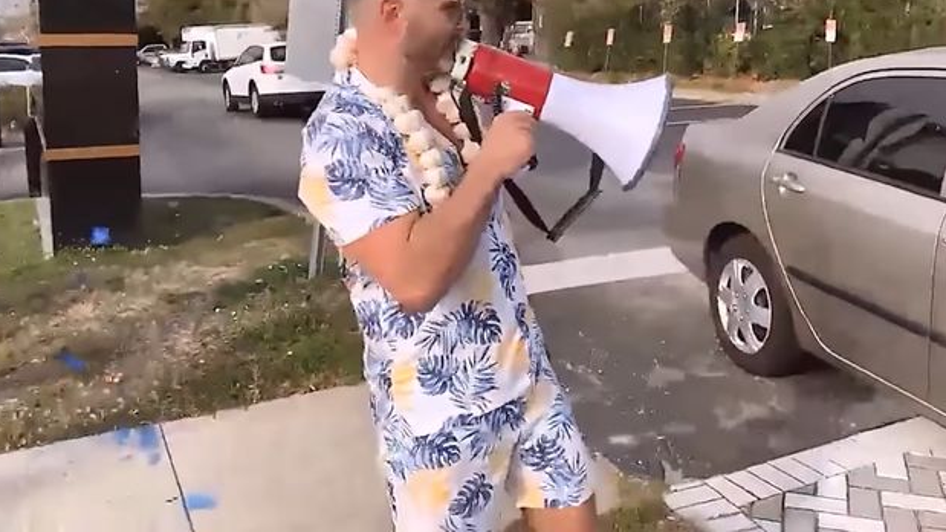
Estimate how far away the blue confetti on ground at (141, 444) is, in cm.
322.7
